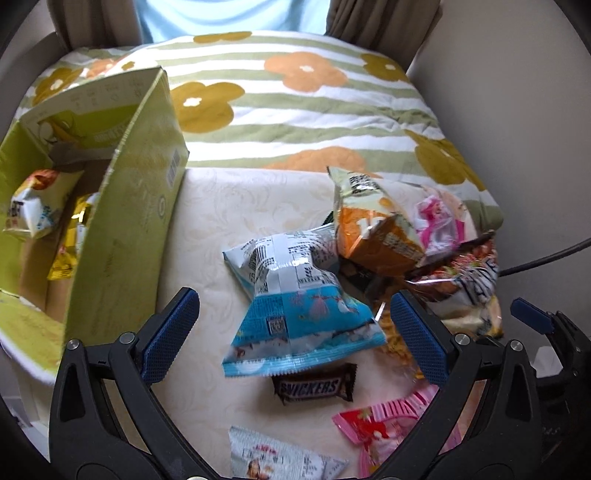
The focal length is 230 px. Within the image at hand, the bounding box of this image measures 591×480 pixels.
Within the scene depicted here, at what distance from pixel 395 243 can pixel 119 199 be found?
0.204 meters

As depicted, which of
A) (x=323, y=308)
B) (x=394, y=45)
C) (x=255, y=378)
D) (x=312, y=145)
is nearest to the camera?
(x=323, y=308)

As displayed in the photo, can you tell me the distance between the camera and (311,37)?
0.793m

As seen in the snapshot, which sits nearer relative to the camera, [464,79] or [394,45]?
[464,79]

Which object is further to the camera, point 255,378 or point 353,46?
point 353,46

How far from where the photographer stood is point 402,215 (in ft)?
0.589

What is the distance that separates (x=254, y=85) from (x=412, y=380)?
79.7 cm

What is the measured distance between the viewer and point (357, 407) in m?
0.173

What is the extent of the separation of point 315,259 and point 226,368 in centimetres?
10.7

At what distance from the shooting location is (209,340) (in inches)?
7.22

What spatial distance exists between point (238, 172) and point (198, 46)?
0.879 m

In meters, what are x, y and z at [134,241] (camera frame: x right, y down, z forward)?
(-0.118, 0.011, 0.135)

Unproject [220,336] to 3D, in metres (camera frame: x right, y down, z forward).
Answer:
(-0.070, 0.103, 0.187)

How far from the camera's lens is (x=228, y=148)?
1.634 ft

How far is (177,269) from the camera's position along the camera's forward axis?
0.204 m

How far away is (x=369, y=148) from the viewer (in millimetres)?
508

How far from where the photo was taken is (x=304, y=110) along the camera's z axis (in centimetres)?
60.1

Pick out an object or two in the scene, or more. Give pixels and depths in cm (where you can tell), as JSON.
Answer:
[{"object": "green cardboard box", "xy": [122, 229], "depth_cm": 11.6}, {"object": "orange bag", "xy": [376, 229], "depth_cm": 16.5}, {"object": "grey-white pack", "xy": [280, 462]}, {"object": "striped flower blanket", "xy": [314, 103], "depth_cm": 61.6}, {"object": "blue snack bag", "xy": [295, 325], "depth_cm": 13.8}]
